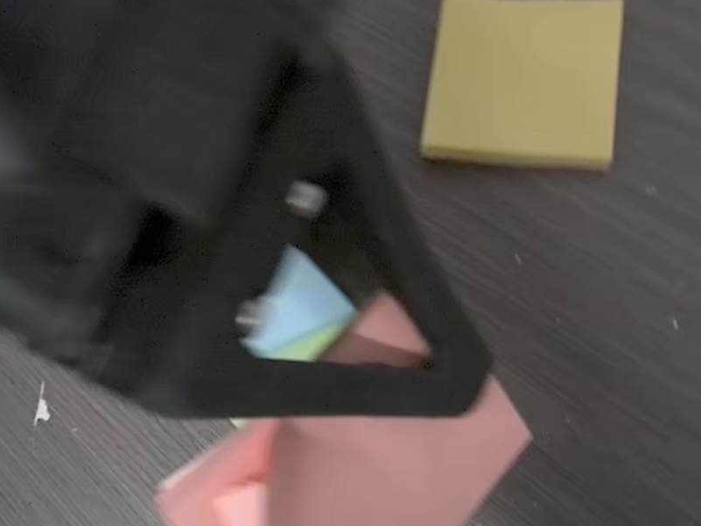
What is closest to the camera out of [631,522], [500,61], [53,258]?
[53,258]

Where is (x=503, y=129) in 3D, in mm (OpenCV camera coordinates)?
(62, -51, 279)

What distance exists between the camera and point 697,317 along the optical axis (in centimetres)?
24.9

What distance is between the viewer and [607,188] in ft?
0.897

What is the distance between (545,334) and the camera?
0.833ft

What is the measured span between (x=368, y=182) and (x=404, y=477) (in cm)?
5.9

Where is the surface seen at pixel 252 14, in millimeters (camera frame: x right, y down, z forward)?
(-12, -27, 74)

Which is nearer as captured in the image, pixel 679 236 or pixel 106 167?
pixel 106 167

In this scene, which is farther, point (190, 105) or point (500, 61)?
point (500, 61)

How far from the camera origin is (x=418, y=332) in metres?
0.130

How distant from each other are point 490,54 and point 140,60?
249 millimetres

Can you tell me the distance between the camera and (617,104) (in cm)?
28.7

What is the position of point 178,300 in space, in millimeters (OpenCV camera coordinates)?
(-27, 5, 88)

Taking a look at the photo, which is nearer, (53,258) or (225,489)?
(53,258)

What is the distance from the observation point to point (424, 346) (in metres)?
0.132

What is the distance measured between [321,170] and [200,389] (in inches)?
1.64

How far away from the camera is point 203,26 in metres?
0.071

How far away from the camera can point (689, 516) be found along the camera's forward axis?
0.225m

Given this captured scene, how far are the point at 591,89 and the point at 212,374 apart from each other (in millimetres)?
238

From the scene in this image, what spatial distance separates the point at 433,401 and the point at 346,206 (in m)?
0.043

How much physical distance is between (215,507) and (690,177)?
238mm

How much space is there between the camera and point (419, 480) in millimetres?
130

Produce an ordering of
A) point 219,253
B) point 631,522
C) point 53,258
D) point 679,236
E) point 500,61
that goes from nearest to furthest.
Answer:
point 53,258 < point 219,253 < point 631,522 < point 679,236 < point 500,61
